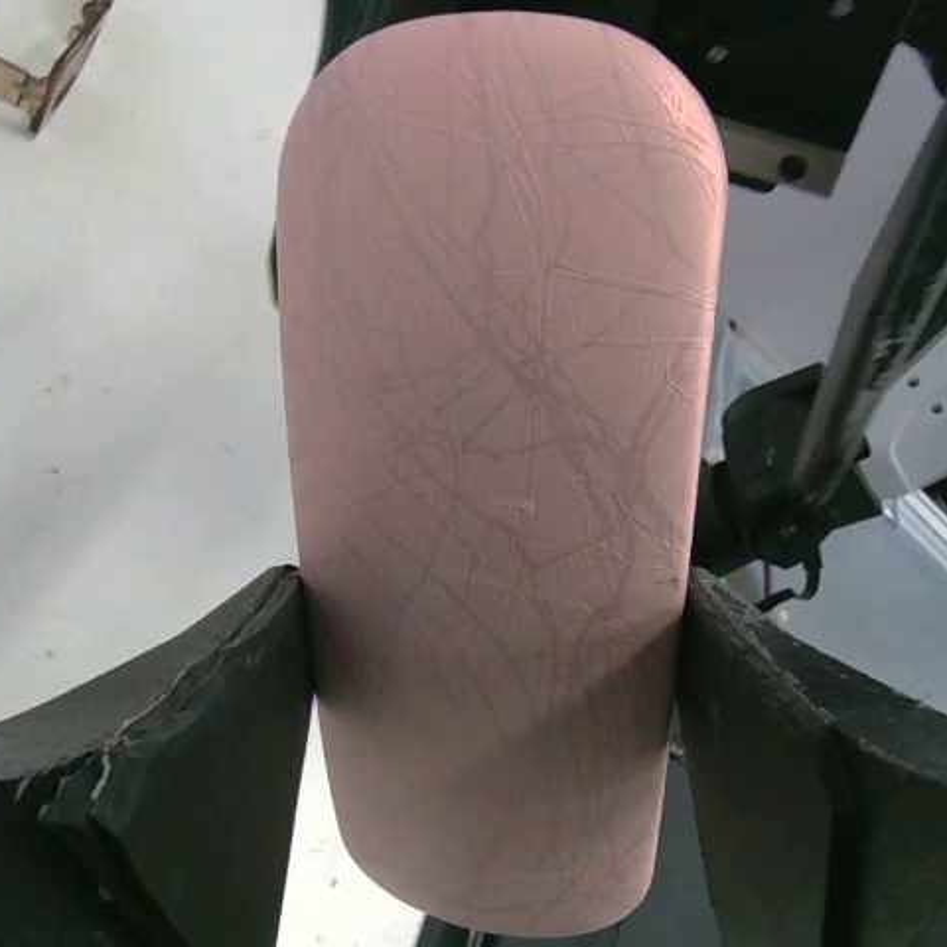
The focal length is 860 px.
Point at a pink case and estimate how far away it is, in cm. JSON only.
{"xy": [502, 178], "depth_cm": 10.8}
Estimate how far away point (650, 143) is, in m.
0.109
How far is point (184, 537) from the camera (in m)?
0.350
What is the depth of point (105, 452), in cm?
34.4
